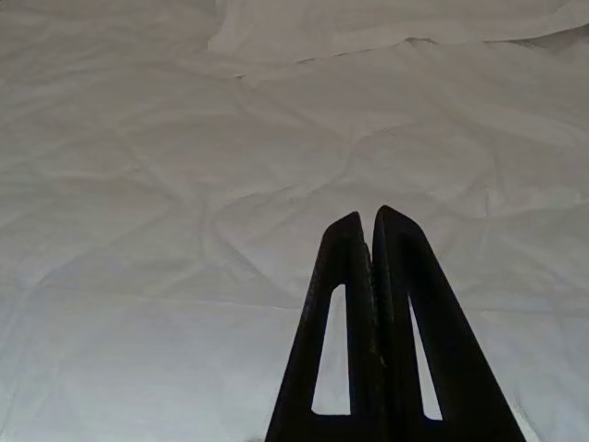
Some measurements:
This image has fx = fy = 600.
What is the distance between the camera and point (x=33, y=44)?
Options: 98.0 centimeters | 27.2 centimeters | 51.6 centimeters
98.0 centimeters
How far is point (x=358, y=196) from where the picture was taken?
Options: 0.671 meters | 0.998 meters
0.671 meters
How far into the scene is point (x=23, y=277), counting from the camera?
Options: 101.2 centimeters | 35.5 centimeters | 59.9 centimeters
59.9 centimeters
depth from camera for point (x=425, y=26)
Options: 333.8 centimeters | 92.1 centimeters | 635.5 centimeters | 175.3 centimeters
92.1 centimeters
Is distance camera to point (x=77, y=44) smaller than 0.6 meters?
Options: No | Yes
No
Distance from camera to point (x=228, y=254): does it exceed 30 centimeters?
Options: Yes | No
Yes
